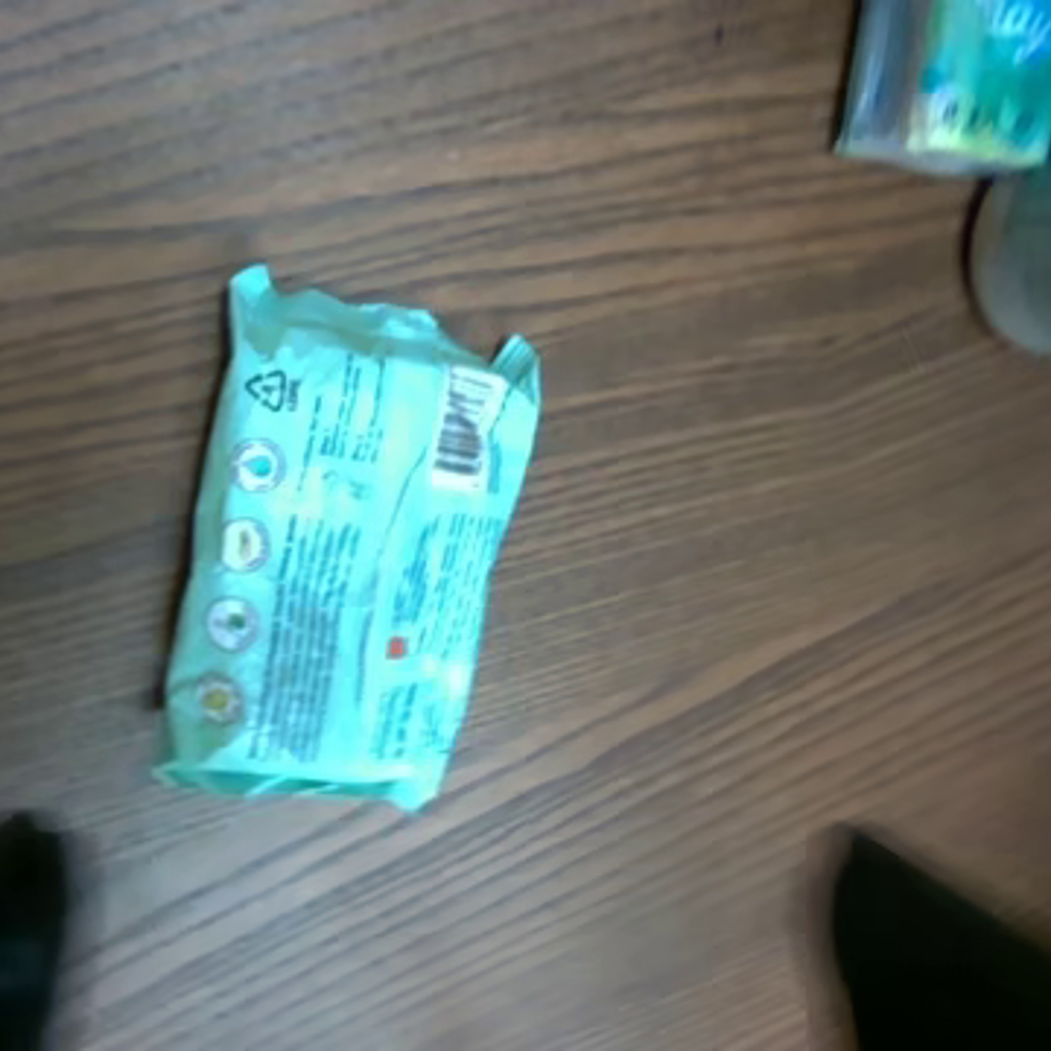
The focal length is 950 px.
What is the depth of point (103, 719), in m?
0.247
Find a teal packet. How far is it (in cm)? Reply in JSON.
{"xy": [961, 74], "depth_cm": 23.1}
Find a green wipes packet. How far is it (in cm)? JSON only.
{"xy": [378, 427], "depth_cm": 22.0}
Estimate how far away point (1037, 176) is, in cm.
25.4
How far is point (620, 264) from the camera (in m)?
0.250
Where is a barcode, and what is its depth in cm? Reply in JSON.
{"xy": [474, 389], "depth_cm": 22.9}
